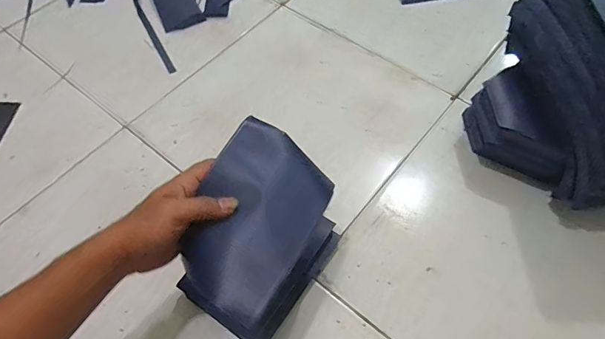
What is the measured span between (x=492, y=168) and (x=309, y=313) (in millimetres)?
351

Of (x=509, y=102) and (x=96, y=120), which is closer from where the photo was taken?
(x=509, y=102)

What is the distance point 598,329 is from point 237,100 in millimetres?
605

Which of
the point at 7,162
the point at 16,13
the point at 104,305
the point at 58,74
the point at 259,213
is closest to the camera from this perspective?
the point at 259,213

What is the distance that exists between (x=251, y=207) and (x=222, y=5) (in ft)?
1.907

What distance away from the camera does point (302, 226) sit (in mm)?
410

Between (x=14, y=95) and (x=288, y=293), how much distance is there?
2.053 feet

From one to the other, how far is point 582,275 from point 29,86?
36.85 inches

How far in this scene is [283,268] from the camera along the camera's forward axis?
0.390 metres

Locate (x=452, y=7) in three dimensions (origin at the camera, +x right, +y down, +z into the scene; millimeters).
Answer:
(292, -315, 800)

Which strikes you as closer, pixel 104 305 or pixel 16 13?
pixel 104 305

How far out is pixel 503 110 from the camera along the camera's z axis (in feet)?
1.909

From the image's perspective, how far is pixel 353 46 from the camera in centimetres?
77.2

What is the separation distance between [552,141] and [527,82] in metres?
0.098

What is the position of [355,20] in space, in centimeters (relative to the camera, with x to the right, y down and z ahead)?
(10.4, -29.3, 80.7)

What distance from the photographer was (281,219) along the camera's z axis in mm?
413

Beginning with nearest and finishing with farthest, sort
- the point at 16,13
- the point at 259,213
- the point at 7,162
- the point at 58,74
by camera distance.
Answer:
the point at 259,213, the point at 7,162, the point at 58,74, the point at 16,13

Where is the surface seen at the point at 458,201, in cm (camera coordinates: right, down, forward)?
(23.0, 4.7, 60.3)

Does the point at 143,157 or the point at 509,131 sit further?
the point at 143,157

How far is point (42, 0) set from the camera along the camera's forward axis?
2.909 feet

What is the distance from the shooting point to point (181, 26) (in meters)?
0.820

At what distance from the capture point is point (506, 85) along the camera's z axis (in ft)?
1.969

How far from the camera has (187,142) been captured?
673mm
